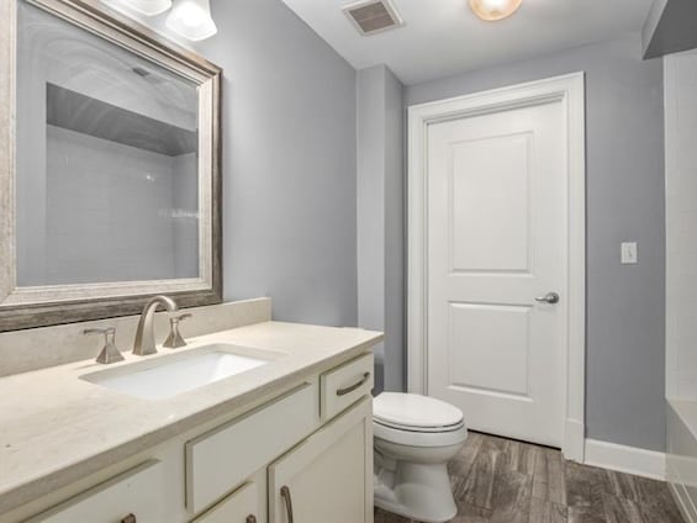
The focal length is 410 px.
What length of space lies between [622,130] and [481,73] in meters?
0.82

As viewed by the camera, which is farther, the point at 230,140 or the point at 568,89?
the point at 568,89

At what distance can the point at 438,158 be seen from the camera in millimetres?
2662

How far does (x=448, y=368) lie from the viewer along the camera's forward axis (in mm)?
2641

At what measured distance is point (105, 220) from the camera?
44.9 inches

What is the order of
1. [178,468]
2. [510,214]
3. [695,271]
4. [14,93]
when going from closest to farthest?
[178,468] < [14,93] < [695,271] < [510,214]

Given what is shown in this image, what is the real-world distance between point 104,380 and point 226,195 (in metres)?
0.79

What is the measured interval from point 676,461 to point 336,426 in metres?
1.69

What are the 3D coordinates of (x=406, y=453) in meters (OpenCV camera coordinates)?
(0.23, 0.77, 1.68)

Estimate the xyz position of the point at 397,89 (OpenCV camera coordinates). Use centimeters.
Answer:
(31, -109, 263)

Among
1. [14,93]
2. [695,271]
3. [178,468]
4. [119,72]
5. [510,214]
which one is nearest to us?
[178,468]

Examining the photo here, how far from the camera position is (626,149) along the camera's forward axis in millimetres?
2142

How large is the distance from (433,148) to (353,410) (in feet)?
6.30

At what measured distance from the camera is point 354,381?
125cm

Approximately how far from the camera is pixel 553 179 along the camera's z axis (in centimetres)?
235

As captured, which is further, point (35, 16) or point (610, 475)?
point (610, 475)

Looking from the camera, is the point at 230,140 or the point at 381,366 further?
the point at 381,366

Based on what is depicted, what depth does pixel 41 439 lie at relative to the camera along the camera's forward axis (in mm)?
585

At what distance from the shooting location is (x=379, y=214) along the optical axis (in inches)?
95.3

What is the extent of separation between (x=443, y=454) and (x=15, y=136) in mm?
1719

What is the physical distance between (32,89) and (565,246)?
7.75 feet

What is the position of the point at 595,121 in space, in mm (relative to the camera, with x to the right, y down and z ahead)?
(1285, -730, 2209)

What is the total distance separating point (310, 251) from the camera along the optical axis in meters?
2.02
